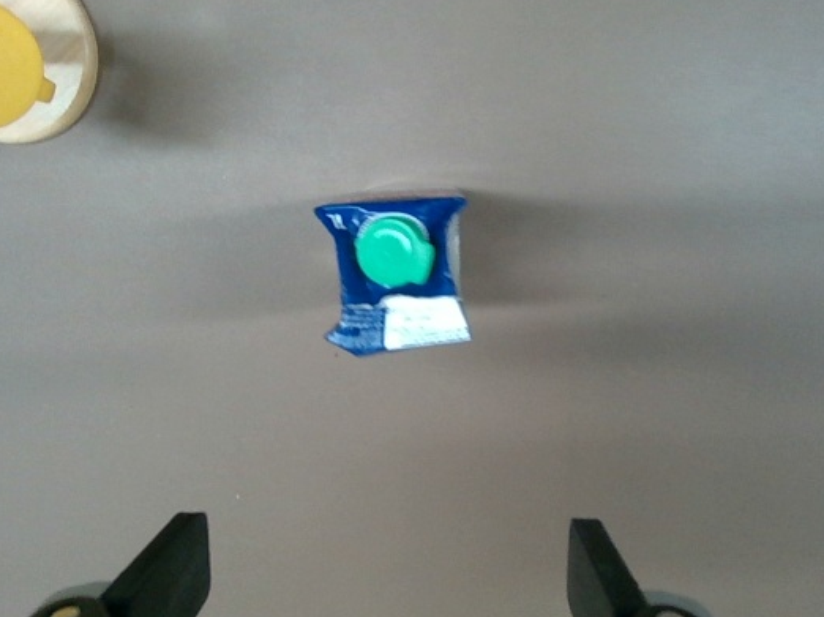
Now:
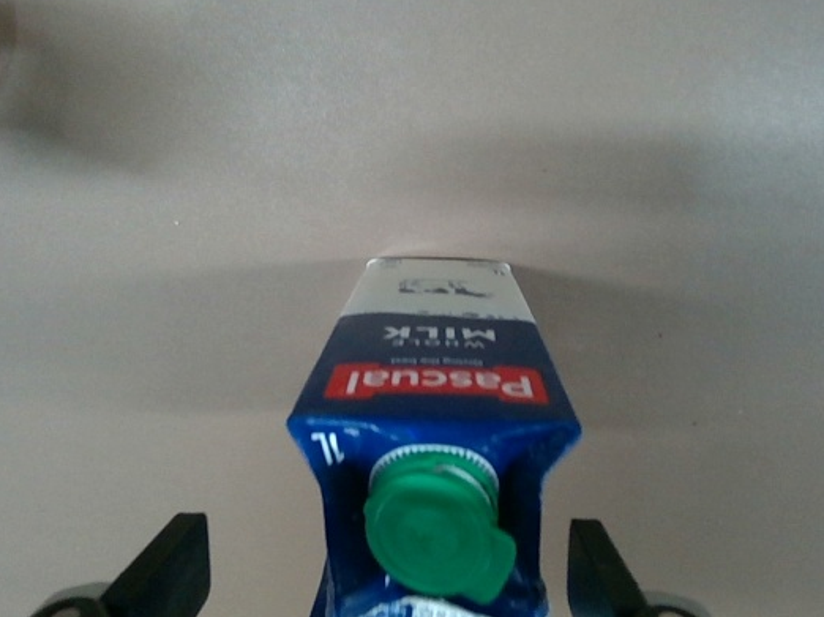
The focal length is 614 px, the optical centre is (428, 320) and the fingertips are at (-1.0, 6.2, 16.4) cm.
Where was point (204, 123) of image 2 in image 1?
[240, 107]
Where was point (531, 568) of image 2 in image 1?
[445, 267]
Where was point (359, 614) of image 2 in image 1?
[357, 303]
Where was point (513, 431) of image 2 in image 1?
[432, 204]
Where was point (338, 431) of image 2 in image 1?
[341, 212]
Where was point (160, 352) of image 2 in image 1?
[218, 272]
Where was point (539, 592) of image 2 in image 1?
[451, 281]
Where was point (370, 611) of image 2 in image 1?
[363, 304]
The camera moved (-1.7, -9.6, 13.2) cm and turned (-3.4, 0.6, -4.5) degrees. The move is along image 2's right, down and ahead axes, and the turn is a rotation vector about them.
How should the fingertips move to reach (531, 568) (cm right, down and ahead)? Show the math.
Same point in image 1: (445, 267)
Lens distortion: small
With the camera's turn undone = (445, 267) rotated by (3.4, -0.6, 4.5) degrees = (444, 231)
Disparity in y = 231 - 568 = -337 px
Pixels from centre = 231 - 320 = -89 px
Depth = (focal length * move down - pixels from centre * move ahead) / disparity = (614 * (-9.6) - (-89) * 13.2) / (-337) = (-5894.4 - (-1174.8)) / (-337) = -4719.6 / (-337) = 14.0 cm
Right of the camera = (x - centre x) * depth / focal length = (531 - 428) * 14.0 / 614 = 2.3 cm
Down from the camera = (y - centre y) * depth / focal length = (568 - 320) * 14.0 / 614 = 5.7 cm
From the fingertips = (right, down, depth) - fingertips = (2.3, 5.7, 14.0) - (-1.0, 6.2, 16.4) = (3.3, -0.5, -2.4) cm
Would the fingertips close on that exact spot? maybe
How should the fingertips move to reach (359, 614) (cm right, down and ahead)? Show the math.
Same point in image 1: (357, 303)
Lens distortion: small
With the camera's turn undone = (357, 303) rotated by (3.4, -0.6, 4.5) degrees = (353, 261)
Disparity in y = 261 - 614 = -353 px
Pixels from centre = 261 - 320 = -59 px
Depth = (focal length * move down - pixels from centre * move ahead) / disparity = (614 * (-9.6) - (-59) * 13.2) / (-353) = (-5894.4 - (-778.8)) / (-353) = -5115.6 / (-353) = 14.5 cm
Right of the camera = (x - centre x) * depth / focal length = (359 - 428) * 14.5 / 614 = -1.6 cm
Down from the camera = (y - centre y) * depth / focal length = (614 - 320) * 14.5 / 614 = 6.9 cm
From the fingertips = (right, down, depth) - fingertips = (-1.6, 6.9, 14.5) - (-1.0, 6.2, 16.4) = (-0.6, 0.7, -1.9) cm
Would the fingertips close on that exact spot? yes
